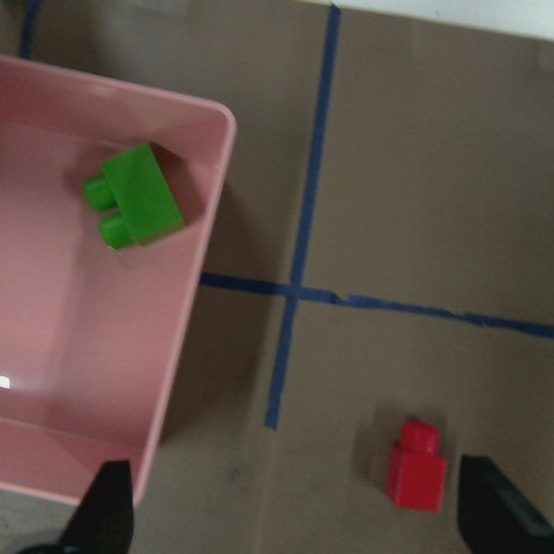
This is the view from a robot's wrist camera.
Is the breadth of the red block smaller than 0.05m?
Yes

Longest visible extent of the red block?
Approximately 0.059m.

